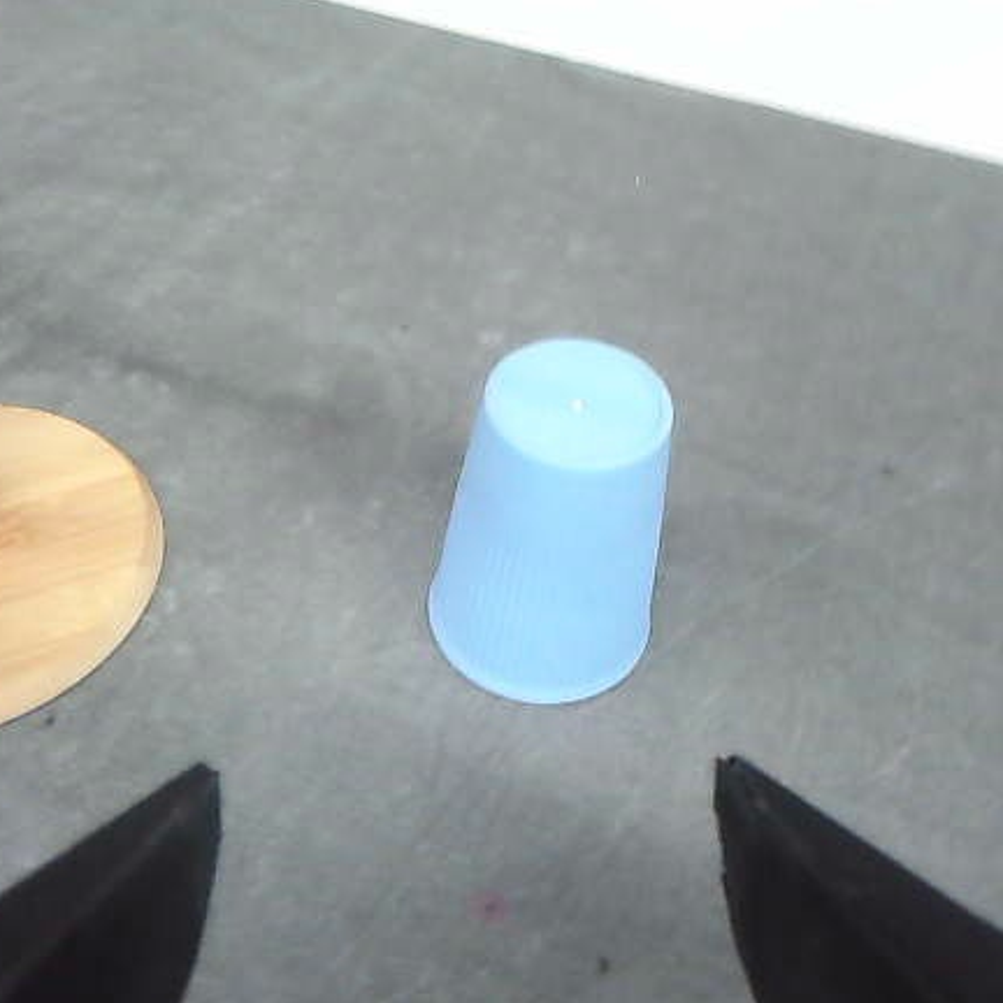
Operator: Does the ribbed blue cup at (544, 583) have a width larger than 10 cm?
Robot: No.
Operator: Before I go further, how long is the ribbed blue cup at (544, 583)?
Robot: Best guess, 12.6 cm.
